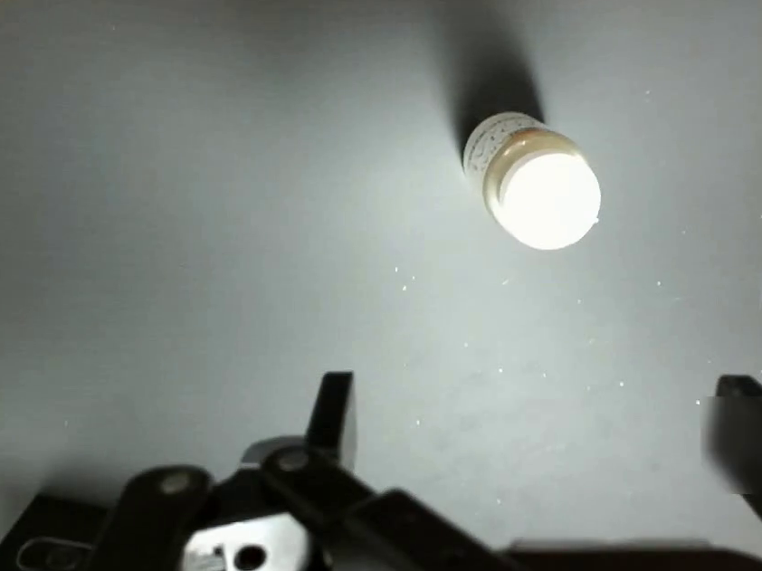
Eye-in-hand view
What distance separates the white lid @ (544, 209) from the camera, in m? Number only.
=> 0.279
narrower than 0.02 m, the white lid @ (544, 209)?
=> No
